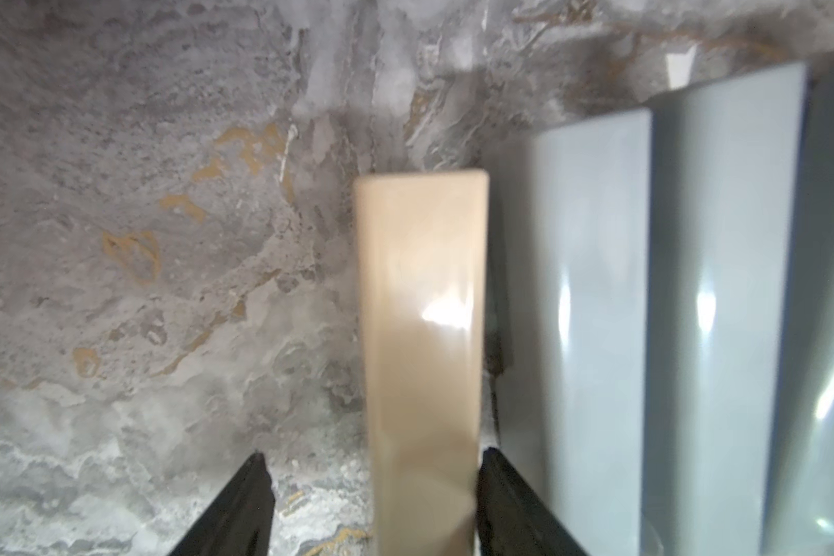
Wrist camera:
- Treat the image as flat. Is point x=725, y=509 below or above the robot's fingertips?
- Below.
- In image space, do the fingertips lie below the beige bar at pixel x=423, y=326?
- Yes.
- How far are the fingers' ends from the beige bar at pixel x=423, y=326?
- 4.8 centimeters.
